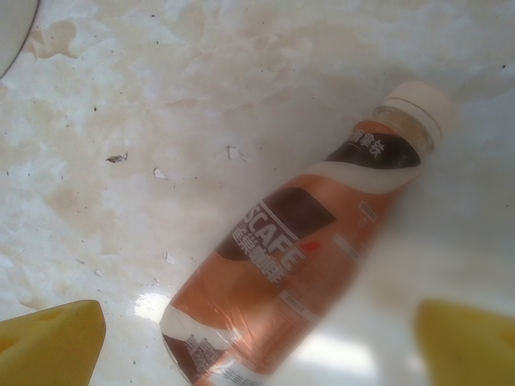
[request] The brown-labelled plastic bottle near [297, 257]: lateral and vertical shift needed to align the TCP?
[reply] Right: 0.014 meters and up: 0.004 meters
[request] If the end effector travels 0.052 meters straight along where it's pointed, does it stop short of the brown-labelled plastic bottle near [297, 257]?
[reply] No
